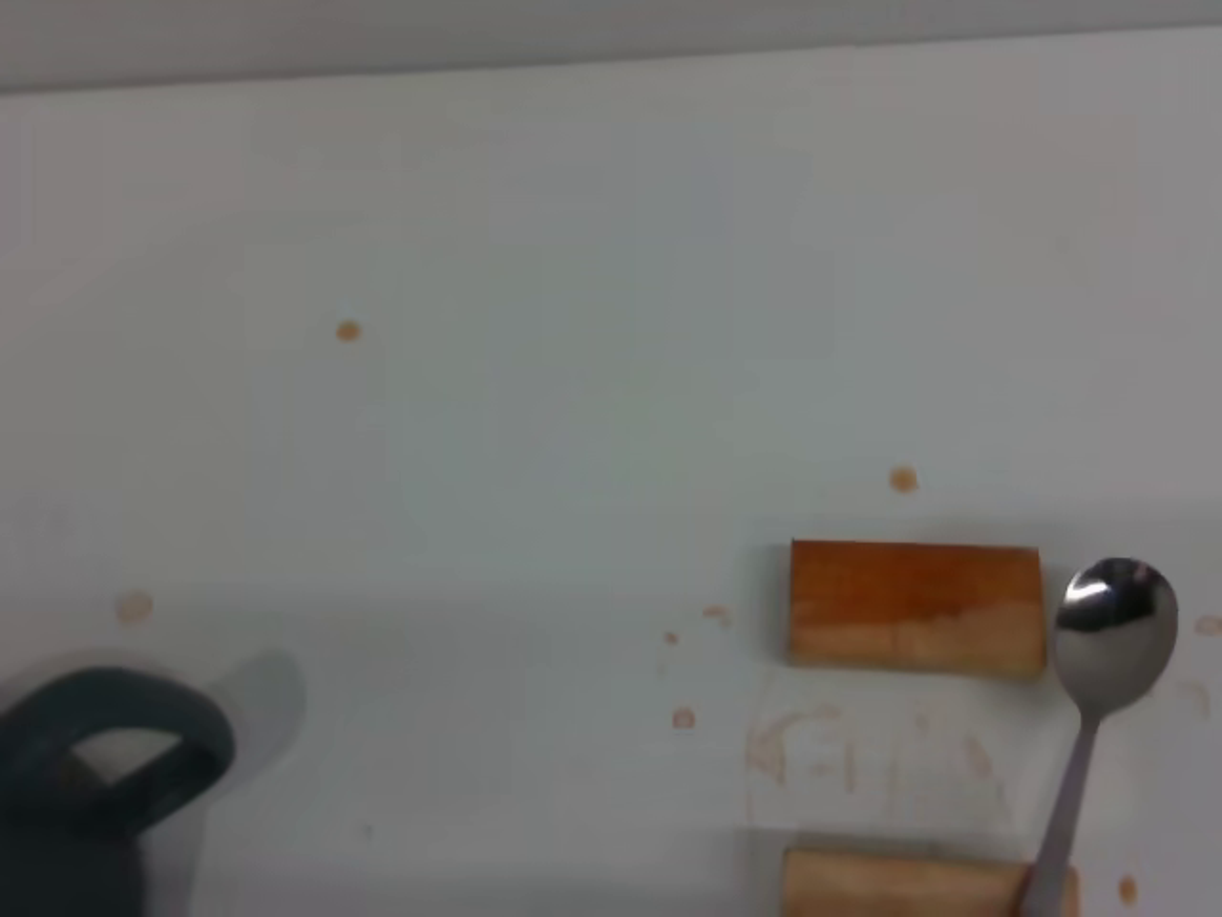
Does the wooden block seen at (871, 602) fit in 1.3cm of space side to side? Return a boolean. false
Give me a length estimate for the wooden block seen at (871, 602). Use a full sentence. In the real world, the longest dimension of the wooden block seen at (871, 602) is about 6cm.
